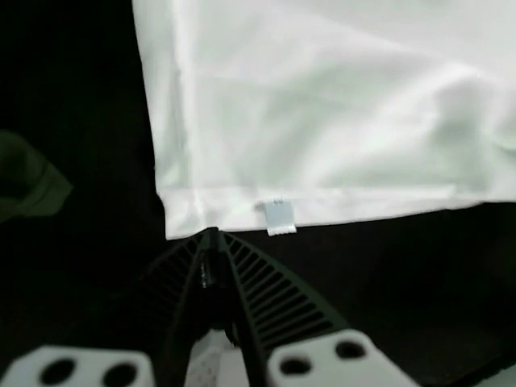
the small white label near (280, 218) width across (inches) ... 0.5
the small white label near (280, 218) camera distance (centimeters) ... 18.1
